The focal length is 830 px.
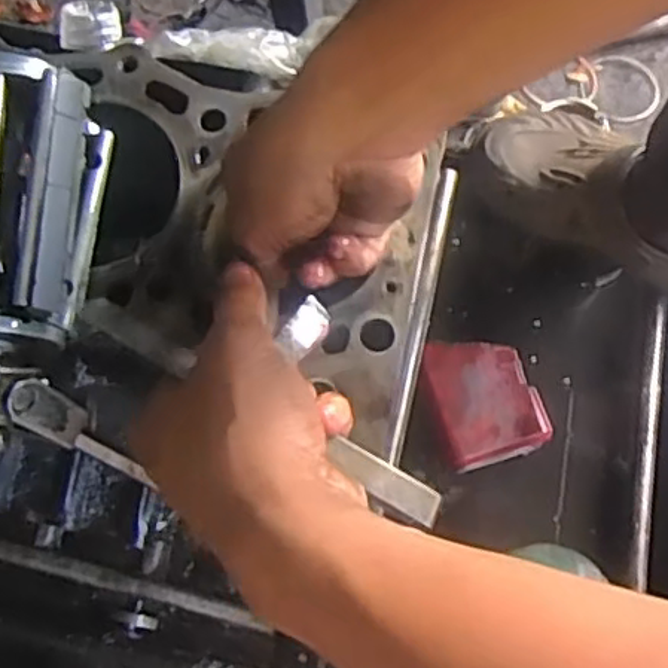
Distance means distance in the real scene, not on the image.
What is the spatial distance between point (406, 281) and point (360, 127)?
0.101 meters

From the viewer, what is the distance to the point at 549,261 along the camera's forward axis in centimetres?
94.5

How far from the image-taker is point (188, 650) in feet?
2.221

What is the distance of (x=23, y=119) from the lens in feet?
1.235

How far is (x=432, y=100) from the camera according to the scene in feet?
1.000

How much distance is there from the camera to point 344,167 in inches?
13.20

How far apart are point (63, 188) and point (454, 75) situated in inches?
6.40

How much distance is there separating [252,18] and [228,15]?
31mm

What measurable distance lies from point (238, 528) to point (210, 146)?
225 millimetres

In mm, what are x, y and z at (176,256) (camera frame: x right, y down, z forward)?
(-77, -38, 401)

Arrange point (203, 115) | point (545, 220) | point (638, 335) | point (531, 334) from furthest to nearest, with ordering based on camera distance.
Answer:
point (638, 335) → point (531, 334) → point (545, 220) → point (203, 115)

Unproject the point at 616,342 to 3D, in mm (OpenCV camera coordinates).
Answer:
(350, 10, 1055)

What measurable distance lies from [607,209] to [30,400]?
1.858 feet

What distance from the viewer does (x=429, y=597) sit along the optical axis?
0.740 ft

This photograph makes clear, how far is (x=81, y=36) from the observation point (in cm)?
82.9

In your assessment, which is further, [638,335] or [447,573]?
[638,335]

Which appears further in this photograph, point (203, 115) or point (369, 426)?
point (203, 115)

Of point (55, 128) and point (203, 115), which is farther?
point (203, 115)

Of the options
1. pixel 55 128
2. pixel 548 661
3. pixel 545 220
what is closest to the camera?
pixel 548 661

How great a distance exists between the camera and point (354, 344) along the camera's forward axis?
389 mm

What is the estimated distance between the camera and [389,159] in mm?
338

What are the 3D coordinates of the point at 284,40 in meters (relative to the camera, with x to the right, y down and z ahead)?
(-0.026, -0.158, 0.441)

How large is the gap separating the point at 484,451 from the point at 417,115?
23.10 inches
